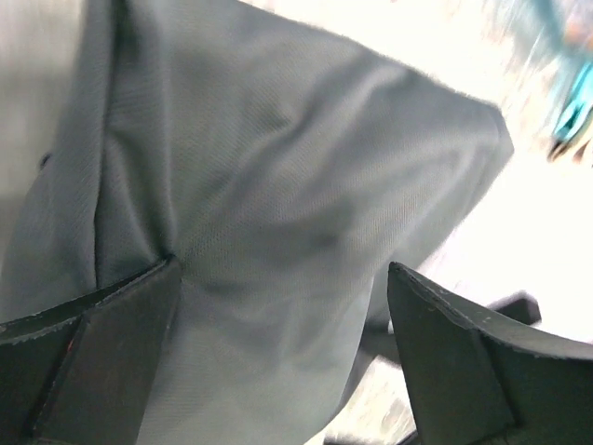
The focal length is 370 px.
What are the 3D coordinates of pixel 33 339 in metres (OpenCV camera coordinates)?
(-0.051, 0.023, 0.069)

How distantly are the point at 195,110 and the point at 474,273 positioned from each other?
0.401 meters

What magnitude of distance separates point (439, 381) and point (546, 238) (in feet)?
2.240

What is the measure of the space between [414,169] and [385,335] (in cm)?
11.9

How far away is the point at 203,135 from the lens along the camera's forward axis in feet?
0.454

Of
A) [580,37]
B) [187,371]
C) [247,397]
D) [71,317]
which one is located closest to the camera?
[71,317]

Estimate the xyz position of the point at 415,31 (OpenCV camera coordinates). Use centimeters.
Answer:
(7.0, -11.2, 21.2)

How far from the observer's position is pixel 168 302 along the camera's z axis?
0.456ft

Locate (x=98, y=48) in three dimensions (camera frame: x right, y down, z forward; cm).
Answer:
(-6.0, -5.3, 11.0)

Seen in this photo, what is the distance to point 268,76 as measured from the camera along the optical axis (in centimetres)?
14.9

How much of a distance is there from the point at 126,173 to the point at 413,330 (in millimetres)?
109

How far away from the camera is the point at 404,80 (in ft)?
0.702

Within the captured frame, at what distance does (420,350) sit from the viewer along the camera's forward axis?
0.108 m

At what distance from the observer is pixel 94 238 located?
0.121 metres

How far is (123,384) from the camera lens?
10.3 centimetres

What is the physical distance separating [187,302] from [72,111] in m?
0.083

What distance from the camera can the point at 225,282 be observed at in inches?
6.40

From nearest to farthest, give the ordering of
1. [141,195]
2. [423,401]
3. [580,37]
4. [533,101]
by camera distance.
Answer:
[423,401] < [141,195] < [580,37] < [533,101]

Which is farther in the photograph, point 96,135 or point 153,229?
point 153,229

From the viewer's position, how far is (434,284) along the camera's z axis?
0.116m

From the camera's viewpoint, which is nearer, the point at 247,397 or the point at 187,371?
the point at 187,371

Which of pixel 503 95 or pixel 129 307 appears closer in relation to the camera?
pixel 129 307

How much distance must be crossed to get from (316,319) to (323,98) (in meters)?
0.115
